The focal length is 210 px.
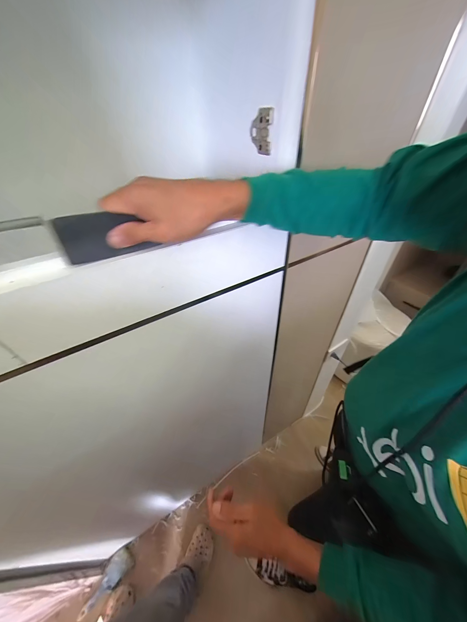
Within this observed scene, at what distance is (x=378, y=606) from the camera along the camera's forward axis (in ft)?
0.916

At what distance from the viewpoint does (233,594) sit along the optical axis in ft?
2.890

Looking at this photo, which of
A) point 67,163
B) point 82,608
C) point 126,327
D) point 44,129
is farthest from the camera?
point 82,608

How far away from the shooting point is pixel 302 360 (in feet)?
3.049

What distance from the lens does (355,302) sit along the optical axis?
1.301m

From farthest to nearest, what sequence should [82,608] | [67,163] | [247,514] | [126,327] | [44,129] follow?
[82,608] → [67,163] → [44,129] → [247,514] → [126,327]

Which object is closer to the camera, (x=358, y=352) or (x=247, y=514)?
(x=247, y=514)

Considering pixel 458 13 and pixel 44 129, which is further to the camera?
pixel 44 129

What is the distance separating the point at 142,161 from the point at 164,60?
238mm

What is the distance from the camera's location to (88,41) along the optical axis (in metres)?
0.386

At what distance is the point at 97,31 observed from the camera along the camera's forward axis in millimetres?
374

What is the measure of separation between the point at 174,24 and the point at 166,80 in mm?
85

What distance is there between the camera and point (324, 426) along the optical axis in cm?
127.9

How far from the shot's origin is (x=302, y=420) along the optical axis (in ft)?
4.266

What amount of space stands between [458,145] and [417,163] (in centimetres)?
3.5

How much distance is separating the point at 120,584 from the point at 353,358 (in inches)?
58.00

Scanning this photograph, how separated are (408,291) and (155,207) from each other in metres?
1.541

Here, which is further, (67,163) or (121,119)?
(67,163)

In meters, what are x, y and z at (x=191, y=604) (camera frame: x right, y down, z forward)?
(-0.155, 1.080, 0.780)

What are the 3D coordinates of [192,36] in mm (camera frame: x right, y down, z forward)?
(-60, -405, 314)

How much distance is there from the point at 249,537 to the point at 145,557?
1067 mm

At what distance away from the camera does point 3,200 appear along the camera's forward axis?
1.944 ft

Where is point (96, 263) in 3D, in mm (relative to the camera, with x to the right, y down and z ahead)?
(-166, -58, 258)
